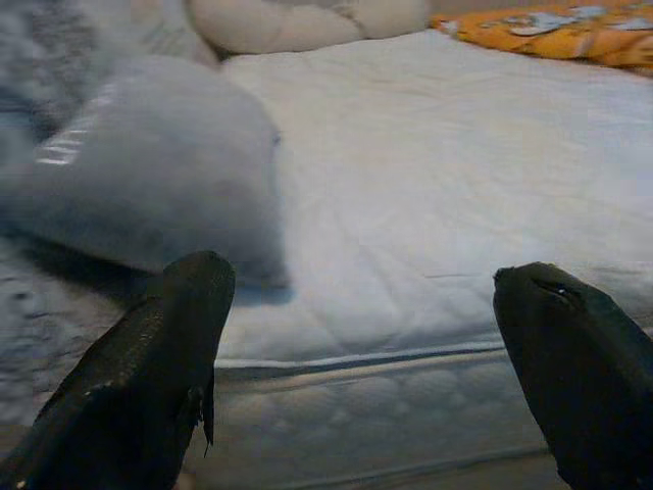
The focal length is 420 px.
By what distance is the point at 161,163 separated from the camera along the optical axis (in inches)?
15.03

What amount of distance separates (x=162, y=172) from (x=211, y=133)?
89mm

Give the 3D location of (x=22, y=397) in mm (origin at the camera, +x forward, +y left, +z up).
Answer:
(301, 220, -108)

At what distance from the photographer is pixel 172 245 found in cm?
38.8

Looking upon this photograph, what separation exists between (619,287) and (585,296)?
48.8 centimetres

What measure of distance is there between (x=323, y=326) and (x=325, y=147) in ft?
1.217

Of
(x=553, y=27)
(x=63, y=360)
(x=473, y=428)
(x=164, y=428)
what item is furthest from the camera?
(x=553, y=27)

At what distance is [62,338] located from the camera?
334 millimetres

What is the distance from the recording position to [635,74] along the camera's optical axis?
889 millimetres

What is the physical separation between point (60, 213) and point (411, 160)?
48.1cm

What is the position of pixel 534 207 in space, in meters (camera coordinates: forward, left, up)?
(0.544, -0.265, 0.051)

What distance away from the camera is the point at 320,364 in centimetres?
45.2

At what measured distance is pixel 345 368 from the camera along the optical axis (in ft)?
1.503

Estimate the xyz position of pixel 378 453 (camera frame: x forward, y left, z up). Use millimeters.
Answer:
(548, -63, -271)

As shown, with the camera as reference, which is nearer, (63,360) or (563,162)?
(63,360)

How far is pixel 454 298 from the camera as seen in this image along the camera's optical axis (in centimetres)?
46.2

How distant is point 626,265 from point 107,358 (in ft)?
1.838

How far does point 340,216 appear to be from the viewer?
0.544m

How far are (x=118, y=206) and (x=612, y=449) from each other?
0.375 metres

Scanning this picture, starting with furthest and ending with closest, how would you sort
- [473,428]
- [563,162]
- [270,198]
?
[563,162] > [473,428] > [270,198]

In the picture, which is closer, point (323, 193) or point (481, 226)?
point (481, 226)

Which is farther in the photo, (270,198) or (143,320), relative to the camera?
(270,198)

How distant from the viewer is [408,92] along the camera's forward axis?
3.018 feet
